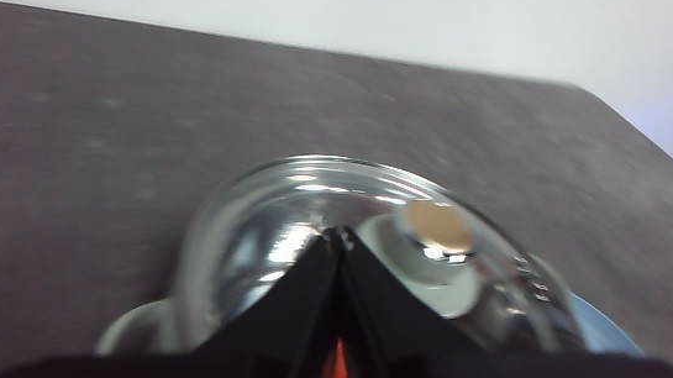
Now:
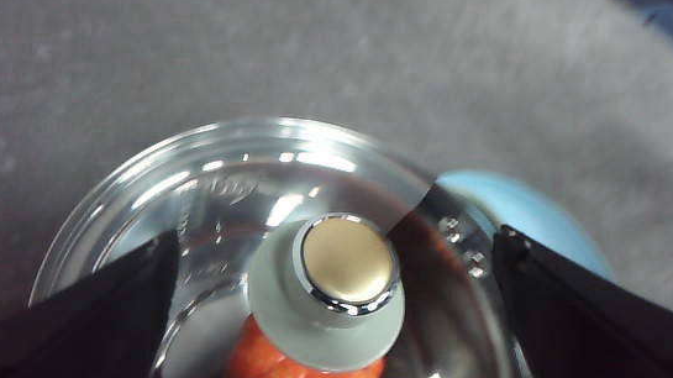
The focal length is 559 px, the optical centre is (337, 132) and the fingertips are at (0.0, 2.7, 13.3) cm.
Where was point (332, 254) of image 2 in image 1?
[425, 220]
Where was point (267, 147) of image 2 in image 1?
[366, 185]
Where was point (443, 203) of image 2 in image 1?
[513, 245]
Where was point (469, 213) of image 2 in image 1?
[536, 255]
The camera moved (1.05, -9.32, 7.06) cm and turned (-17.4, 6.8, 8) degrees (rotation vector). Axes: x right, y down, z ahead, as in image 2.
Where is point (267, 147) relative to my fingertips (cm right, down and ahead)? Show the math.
Match in image 1: (366, 185)
Lens distortion: small
Without the rotation = (366, 185) rotated by (17.4, -6.8, -8) degrees = (294, 14)
Shift in y = 14 - 147 = -133 px
Pixels from centre = 14 - 132 = -118 px
Depth = (focal length × move down - pixels from centre × move ahead) / shift = (559 × (-9.32) - (-118) × 7.06) / (-133) = (-5209.88 - (-833.08)) / (-133) = -4376.8 / (-133) = 32.9 cm
Right of the camera = (x - centre x) × depth / focal length = (267 - 337) × 32.9 / 559 = -4.1 cm
Down from the camera = (y - centre y) × depth / focal length = (147 - 132) × 32.9 / 559 = 0.9 cm
From the fingertips = (right, down, depth) - fingertips = (-4.1, 0.9, 32.9) - (0.0, 2.7, 13.3) = (-4.1, -1.8, 19.6) cm
Between the fingers? no
